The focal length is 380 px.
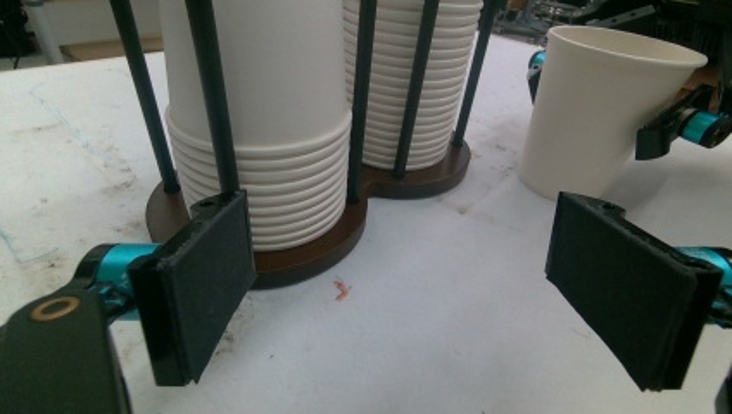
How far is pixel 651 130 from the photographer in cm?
18.9

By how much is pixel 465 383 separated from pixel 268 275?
0.086m

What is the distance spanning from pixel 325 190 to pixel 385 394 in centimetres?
8.2

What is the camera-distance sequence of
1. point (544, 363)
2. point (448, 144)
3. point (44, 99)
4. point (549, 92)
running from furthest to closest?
point (44, 99) > point (448, 144) > point (549, 92) > point (544, 363)

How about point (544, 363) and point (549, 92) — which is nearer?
point (544, 363)

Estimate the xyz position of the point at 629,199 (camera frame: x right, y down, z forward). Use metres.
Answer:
(0.178, -0.005, 0.251)

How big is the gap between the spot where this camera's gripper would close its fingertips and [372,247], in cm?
7.5

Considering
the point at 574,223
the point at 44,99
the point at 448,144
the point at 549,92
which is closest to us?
the point at 574,223

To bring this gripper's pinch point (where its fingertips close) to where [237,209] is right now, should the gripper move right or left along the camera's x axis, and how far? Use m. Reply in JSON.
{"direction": "left", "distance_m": 0.042}

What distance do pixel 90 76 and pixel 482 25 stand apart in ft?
1.083

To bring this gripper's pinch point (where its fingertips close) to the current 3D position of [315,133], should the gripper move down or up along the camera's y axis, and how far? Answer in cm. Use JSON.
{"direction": "up", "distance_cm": 3.5}

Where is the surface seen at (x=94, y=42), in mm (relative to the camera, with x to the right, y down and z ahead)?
(-1091, -661, 1489)

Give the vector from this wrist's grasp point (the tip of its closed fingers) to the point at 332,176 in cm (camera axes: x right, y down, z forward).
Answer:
(-2.4, -2.0, 4.8)

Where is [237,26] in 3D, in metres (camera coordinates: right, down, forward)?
(-0.039, -0.055, 0.113)

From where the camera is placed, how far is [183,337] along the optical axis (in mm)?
69

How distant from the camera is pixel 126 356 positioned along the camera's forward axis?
126 mm

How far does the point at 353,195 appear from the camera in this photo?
192mm

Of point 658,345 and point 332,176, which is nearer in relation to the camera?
point 658,345

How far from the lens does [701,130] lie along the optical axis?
7.38 inches

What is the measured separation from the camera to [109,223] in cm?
18.2

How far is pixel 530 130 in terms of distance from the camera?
243 millimetres

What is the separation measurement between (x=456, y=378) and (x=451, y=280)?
4.9 cm

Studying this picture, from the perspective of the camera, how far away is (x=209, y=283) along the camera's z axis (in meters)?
0.079

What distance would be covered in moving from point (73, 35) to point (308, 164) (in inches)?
71.15

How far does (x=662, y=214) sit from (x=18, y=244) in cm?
35.4

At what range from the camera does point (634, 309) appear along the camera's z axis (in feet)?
0.237

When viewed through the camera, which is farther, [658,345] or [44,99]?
[44,99]
